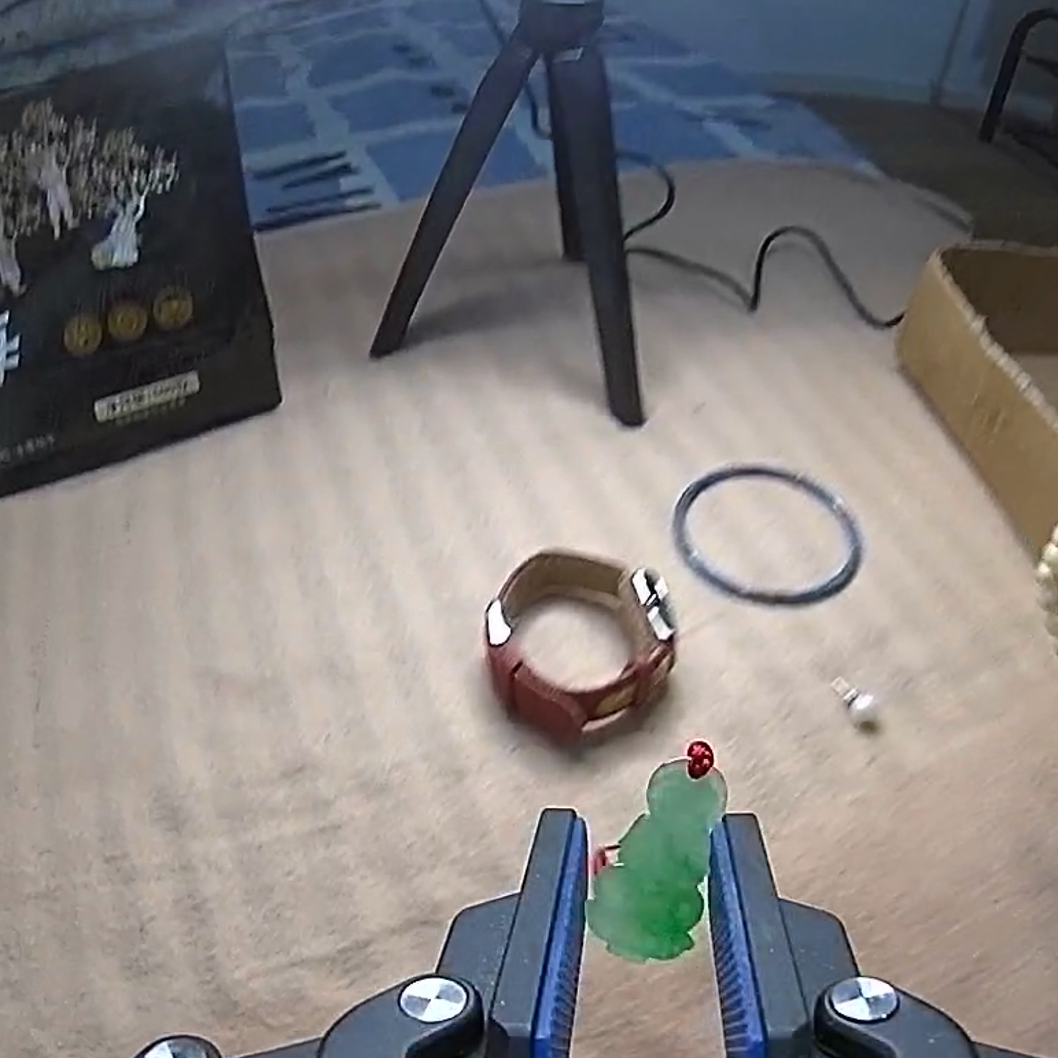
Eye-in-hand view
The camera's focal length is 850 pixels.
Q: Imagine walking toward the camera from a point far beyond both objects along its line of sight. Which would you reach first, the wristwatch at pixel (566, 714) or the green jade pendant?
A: the wristwatch
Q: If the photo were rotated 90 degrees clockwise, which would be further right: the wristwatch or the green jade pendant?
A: the wristwatch
